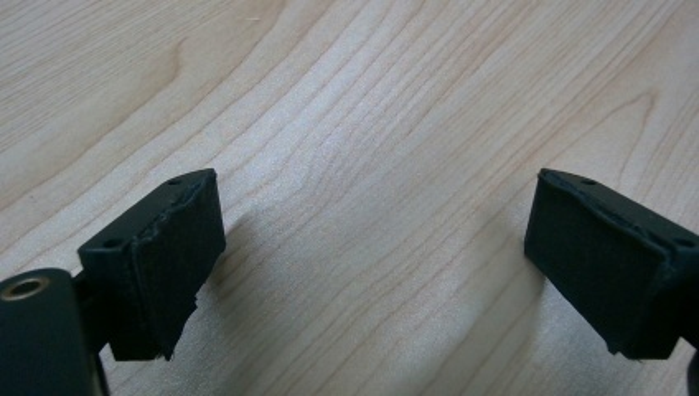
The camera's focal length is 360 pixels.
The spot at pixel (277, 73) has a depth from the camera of 4.8 inches.
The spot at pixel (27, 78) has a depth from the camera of 4.8 inches.
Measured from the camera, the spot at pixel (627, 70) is 4.9 inches away.
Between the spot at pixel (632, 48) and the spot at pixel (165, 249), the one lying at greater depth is the spot at pixel (632, 48).
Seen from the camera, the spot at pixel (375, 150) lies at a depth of 4.4 inches.
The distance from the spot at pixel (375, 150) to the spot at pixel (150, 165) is 2.7 inches.
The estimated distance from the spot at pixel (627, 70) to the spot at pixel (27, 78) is 8.2 inches.
